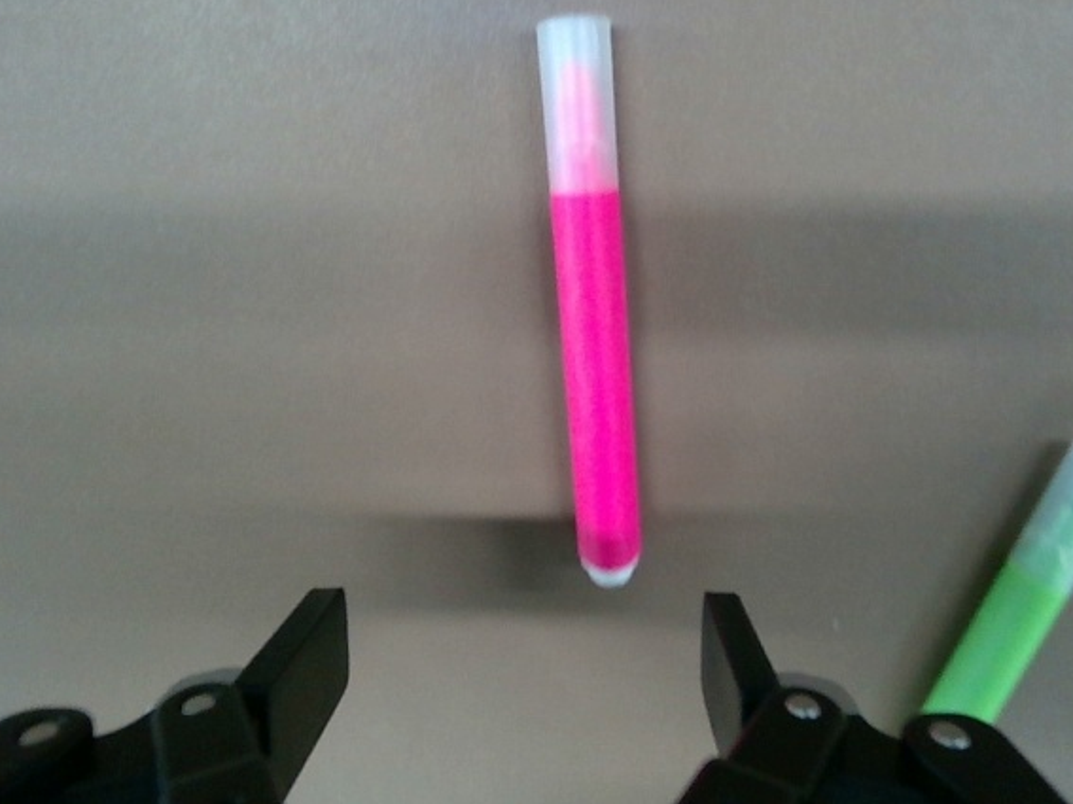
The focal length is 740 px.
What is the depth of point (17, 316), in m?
0.182
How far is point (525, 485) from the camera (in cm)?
19.0
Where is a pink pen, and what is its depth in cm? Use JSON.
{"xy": [572, 44], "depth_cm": 15.0}
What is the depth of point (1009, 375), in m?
0.176
